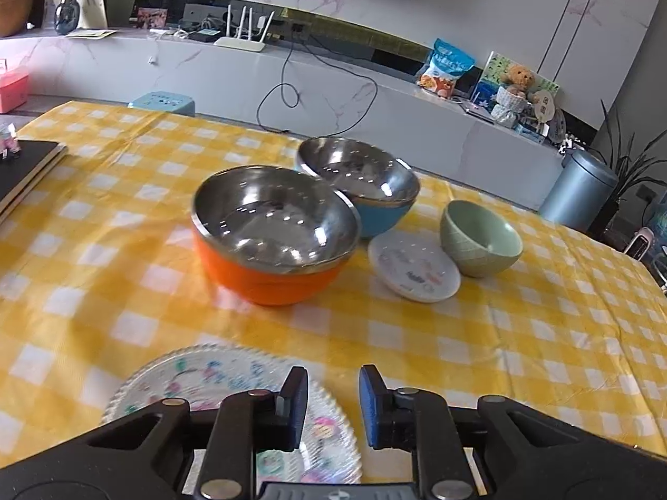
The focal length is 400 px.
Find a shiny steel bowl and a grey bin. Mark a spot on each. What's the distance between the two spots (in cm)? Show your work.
Shiny steel bowl: pixel (270, 218), depth: about 32.9 cm
Grey bin: pixel (586, 183), depth: about 139.4 cm
Gap across the image: about 117.6 cm
Depth gap = 139.4 - 32.9 = 106.5 cm
Total distance = sqrt(gap across the image^2 + depth gap^2) = sqrt(117.6^2 + 106.5^2) = 158.7 cm
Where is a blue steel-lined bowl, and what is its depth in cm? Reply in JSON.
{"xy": [381, 185], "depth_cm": 42.9}
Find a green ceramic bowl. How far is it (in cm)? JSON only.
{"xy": [481, 252], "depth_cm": 38.5}
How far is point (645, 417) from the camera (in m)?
0.35
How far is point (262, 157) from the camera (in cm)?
50.6
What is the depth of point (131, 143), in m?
0.45
